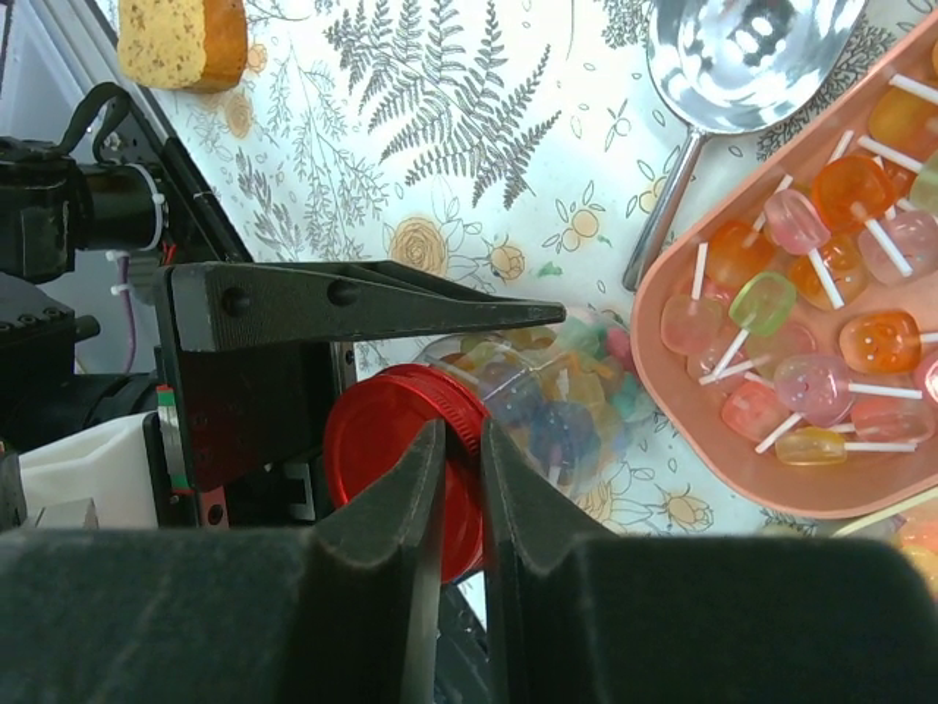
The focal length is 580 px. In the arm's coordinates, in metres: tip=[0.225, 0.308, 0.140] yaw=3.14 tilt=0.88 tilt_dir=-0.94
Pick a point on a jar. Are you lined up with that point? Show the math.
Jar: pixel (559, 385)
Going straight down, the gripper lands at: (477, 426)
Offset right in the image ≈ -0.006 m (as if seen from straight overhead; perspective puts the point's pixel right of the landing spot)
Offset up in the image ≈ -0.001 m
Image right, in the arm's axes = (cos(yaw), sin(yaw)) = (cos(3.14), sin(3.14)) = (-1.000, 0.002)
Image up, in the arm's axes = (-sin(yaw), cos(yaw)) = (-0.002, -1.000)
Move = offset right · image right + offset up · image up = -0.006 · (-1.000, 0.002) + (-0.001) · (-0.002, -1.000) = (0.006, 0.001) m
Target = tip + move = (0.225, 0.308) + (0.006, 0.001) = (0.231, 0.309) m
Distance to move = √(0.006² + 0.001²) = 0.006 m
Lined up (within 0.02 m)? 0.006 < 0.02, so yes
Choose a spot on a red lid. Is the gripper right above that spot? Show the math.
Red lid: pixel (375, 418)
Going straight down, the gripper lands at: (477, 426)
Offset right in the image ≈ -0.033 m
Offset up in the image ≈ -0.002 m
Image right, in the arm's axes = (cos(yaw), sin(yaw)) = (cos(3.14), sin(3.14)) = (-1.000, 0.002)
Image up, in the arm's axes = (-sin(yaw), cos(yaw)) = (-0.002, -1.000)
Move = offset right · image right + offset up · image up = -0.033 · (-1.000, 0.002) + (-0.002) · (-0.002, -1.000) = (0.033, 0.002) m
Target = tip + move = (0.225, 0.308) + (0.033, 0.002) = (0.258, 0.310) m
Distance to move = √(0.033² + 0.002²) = 0.033 m
Lined up (within 0.02 m)? 0.033 ≥ 0.02, so no
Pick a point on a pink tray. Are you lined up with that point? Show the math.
Pink tray: pixel (871, 483)
Going straight down, the gripper lands at: (477, 426)
Offset right in the image ≈ 0.088 m
Offset up in the image ≈ -0.026 m
Image right, in the arm's axes = (cos(yaw), sin(yaw)) = (cos(3.14), sin(3.14)) = (-1.000, 0.002)
Image up, in the arm's axes = (-sin(yaw), cos(yaw)) = (-0.002, -1.000)
Move = offset right · image right + offset up · image up = 0.088 · (-1.000, 0.002) + (-0.026) · (-0.002, -1.000) = (-0.088, 0.026) m
Target = tip + move = (0.225, 0.308) + (-0.088, 0.026) = (0.137, 0.334) m
Distance to move = √((-0.088)² + 0.026²) = 0.092 m
Lined up (within 0.02 m)? 0.092 ≥ 0.02, so no
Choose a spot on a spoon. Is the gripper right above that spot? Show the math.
Spoon: pixel (735, 65)
Going straight down, the gripper lands at: (477, 426)
Offset right in the image ≈ 0.034 m
Offset up in the image ≈ 0.107 m
Image right, in the arm's axes = (cos(yaw), sin(yaw)) = (cos(3.14), sin(3.14)) = (-1.000, 0.002)
Image up, in the arm's axes = (-sin(yaw), cos(yaw)) = (-0.002, -1.000)
Move = offset right · image right + offset up · image up = 0.034 · (-1.000, 0.002) + 0.107 · (-0.002, -1.000) = (-0.034, -0.107) m
Target = tip + move = (0.225, 0.308) + (-0.034, -0.107) = (0.191, 0.201) m
Distance to move = √((-0.034)² + (-0.107)²) = 0.112 m
Lined up (within 0.02 m)? 0.112 ≥ 0.02, so no
